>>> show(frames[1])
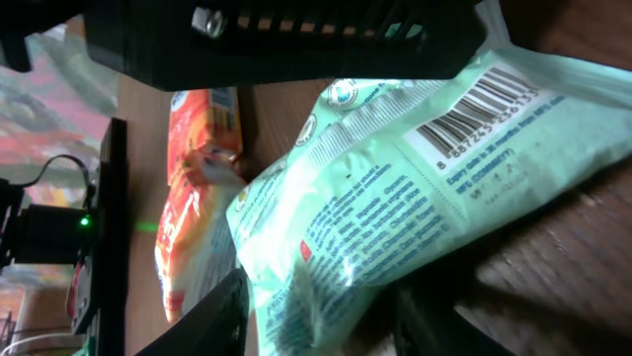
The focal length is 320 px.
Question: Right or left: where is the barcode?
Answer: right

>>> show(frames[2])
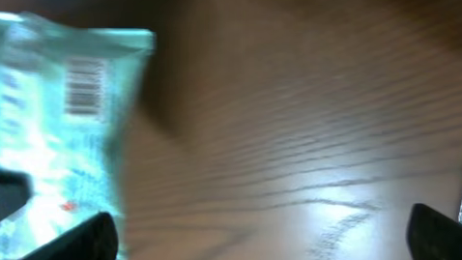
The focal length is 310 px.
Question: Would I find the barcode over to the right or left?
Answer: left

